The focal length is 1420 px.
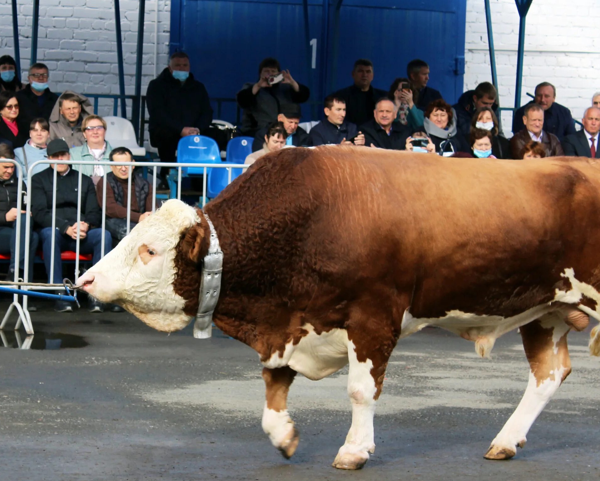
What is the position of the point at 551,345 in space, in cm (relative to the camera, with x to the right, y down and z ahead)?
(127, 53, 710)

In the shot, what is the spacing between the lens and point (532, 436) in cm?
751

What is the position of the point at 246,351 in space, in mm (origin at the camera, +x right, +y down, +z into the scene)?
(-383, 791, 10067)

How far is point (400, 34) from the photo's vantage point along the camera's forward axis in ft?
58.3

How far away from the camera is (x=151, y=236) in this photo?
6.35 meters

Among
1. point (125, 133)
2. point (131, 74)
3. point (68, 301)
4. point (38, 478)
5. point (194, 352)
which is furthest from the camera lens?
point (131, 74)

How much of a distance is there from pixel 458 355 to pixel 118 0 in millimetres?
7699

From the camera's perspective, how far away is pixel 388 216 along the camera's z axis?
6.47 metres

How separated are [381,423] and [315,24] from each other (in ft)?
34.1

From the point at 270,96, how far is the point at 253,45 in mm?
2338

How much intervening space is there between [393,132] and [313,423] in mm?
6448

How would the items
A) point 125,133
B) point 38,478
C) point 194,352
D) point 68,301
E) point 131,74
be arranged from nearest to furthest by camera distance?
point 38,478, point 194,352, point 68,301, point 125,133, point 131,74

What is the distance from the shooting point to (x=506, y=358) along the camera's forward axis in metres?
10.2

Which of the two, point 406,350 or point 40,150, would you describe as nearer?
point 406,350

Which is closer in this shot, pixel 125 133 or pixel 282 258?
pixel 282 258

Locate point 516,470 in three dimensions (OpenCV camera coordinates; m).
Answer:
(1.04, 1.10, 6.73)

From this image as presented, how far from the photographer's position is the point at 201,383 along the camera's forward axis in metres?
8.80

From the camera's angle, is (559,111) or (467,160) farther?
(559,111)

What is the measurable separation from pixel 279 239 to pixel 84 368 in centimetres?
316

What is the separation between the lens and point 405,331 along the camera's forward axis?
682cm

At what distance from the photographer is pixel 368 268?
6414 millimetres

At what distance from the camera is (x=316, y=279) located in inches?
253

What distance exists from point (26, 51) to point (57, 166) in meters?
5.85
